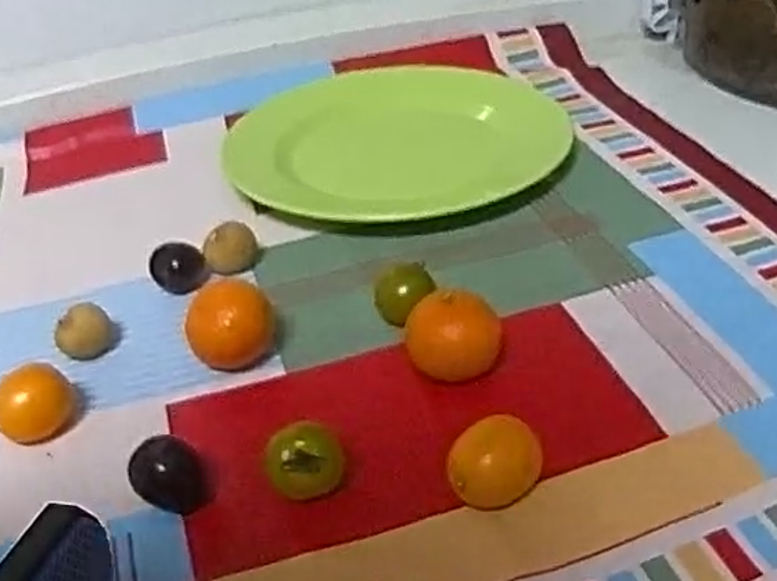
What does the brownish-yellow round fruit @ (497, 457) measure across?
Looks like 1.4 inches.
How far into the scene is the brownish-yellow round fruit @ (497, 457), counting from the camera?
It's about 11.6 inches away.
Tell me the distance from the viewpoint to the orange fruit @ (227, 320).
I'd estimate 14.1 inches.
